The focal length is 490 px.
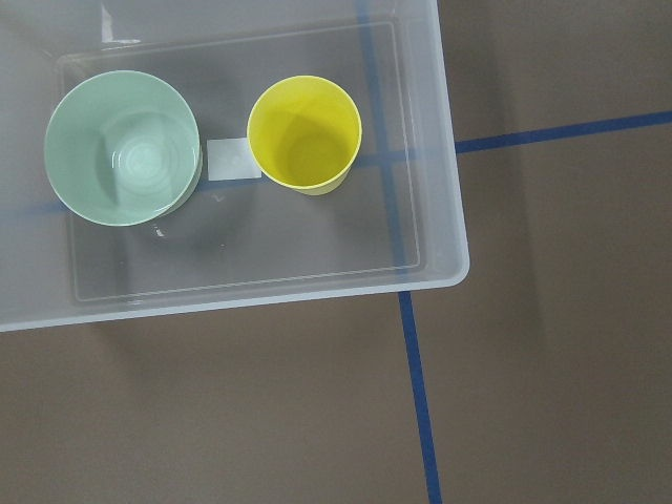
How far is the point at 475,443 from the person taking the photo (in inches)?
15.39

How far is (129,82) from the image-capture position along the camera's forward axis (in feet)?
1.256

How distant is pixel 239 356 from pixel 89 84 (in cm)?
24.3

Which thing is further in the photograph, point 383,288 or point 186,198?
point 186,198

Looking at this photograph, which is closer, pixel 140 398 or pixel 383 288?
pixel 383 288

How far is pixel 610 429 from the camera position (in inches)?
15.26

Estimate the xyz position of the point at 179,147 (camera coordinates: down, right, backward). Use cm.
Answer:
(-9.1, -13.4, -41.6)

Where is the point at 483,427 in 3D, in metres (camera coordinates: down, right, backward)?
(0.139, 0.118, -0.391)

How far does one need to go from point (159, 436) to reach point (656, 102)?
0.495 metres

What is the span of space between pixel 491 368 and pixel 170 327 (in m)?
0.266

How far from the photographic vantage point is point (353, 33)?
0.417 m

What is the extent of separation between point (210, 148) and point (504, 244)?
25.9cm

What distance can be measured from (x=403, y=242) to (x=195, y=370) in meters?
0.202

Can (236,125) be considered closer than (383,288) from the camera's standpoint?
No

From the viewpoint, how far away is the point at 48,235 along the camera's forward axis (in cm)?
39.6

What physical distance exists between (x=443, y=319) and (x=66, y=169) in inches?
12.76

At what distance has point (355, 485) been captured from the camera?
0.393 meters

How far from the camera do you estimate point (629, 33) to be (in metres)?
0.407

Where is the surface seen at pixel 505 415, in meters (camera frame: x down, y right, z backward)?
(0.129, 0.135, -0.391)

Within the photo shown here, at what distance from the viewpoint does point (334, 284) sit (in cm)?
39.6

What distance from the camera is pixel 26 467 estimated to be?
404 millimetres
